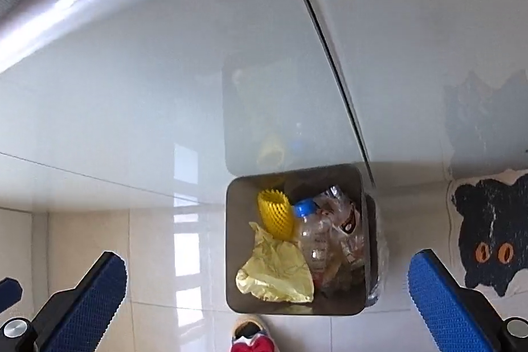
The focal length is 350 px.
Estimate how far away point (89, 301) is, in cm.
8.3
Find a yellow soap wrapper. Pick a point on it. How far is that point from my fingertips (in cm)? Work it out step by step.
Where the fingertips would meet: pixel (266, 254), depth: about 12.9 cm
Yellow soap wrapper: pixel (275, 273), depth: about 47.7 cm
Forward = object depth - fingertip depth = 47.7 - 12.9 = 34.8 cm
Right of the fingertips: about 1.6 cm
Down from the fingertips: about 12.7 cm
Straight-line distance = sqrt(forward^2 + right^2 + down^2) = sqrt(34.8^2 + 1.6^2 + 12.7^2) = 37.1 cm
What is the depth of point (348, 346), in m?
0.715
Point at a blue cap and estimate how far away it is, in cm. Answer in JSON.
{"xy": [307, 207], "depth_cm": 51.5}
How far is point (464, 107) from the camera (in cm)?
27.0
